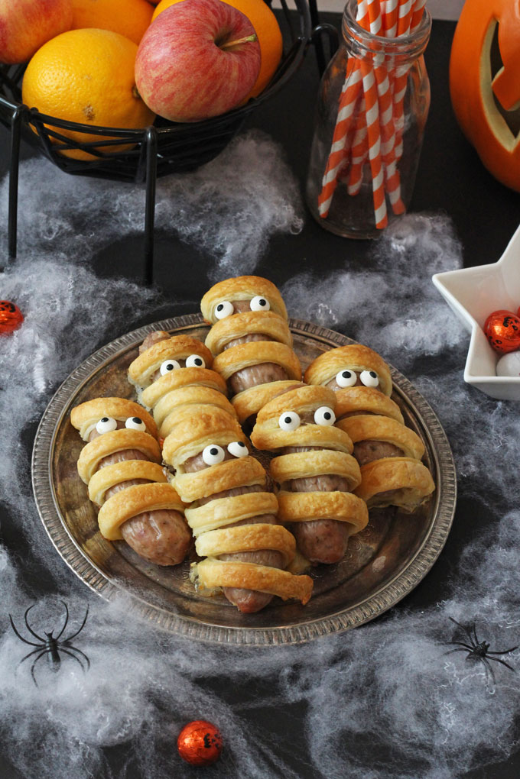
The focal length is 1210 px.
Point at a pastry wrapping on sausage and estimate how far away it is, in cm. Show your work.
Location: (230, 512)
Edge pixels: (190, 410), (266, 605)
Apparent span = √((266 - 190)² + (605 - 410)²) = 209 px
Real span ≈ 13.2 cm
Distance from the camera = focal length · real span / apparent span = 1210 · 13.2 / 209 = 76.4 cm
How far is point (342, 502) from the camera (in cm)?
76.8
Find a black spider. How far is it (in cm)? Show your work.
Location: (52, 644)
Edge pixels: (17, 637), (84, 653)
Apparent span = √((84 - 17)² + (653 - 637)²) = 69 px
Real span ≈ 4.3 cm
Distance from the camera = focal length · real span / apparent span = 1210 · 4.3 / 69 = 75.4 cm
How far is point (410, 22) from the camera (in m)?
0.906
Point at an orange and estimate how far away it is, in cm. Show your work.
Location: (87, 84)
Edge pixels: (37, 51), (150, 123)
Apparent span = √((150 - 37)² + (123 - 51)²) = 134 px
Real span ≈ 9.8 cm
Distance from the camera = focal length · real span / apparent span = 1210 · 9.8 / 134 = 88.5 cm
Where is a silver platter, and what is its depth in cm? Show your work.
Location: (172, 589)
Edge pixels: (32, 473), (434, 557)
Apparent span = √((434 - 32)² + (557 - 473)²) = 411 px
Real span ≈ 27.2 cm
Distance from the camera = focal length · real span / apparent span = 1210 · 27.2 / 411 = 80.1 cm
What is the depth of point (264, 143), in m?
1.105
